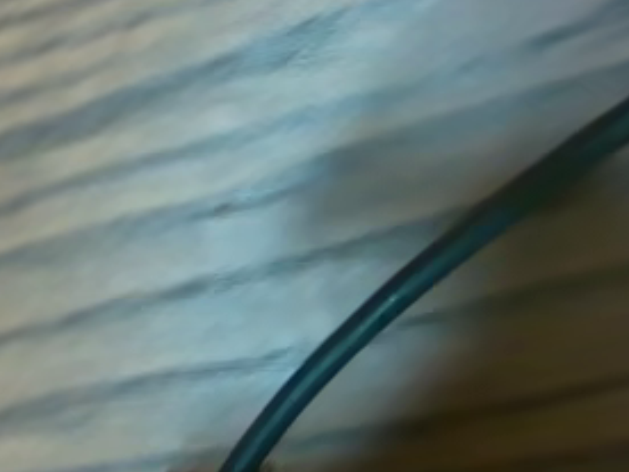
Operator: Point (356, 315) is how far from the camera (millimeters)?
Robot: Somewhere near 93 millimeters.
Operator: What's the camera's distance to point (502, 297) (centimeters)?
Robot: Around 9.1 centimeters.
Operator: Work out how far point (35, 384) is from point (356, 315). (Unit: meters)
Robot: Straight line: 0.046 meters.
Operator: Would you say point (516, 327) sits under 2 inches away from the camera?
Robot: no
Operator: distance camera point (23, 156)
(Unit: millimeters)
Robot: The camera is 98 millimeters from point (23, 156).
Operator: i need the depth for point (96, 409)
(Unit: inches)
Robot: 3.8 inches.
